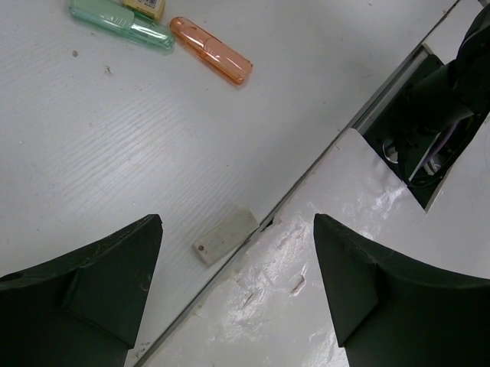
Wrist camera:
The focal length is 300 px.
A ruler laid along the orange highlighter seen at (217, 55) would read about 8.4 centimetres.
Width-wise, the orange highlighter seen at (217, 55) comes in at 2.3 centimetres.
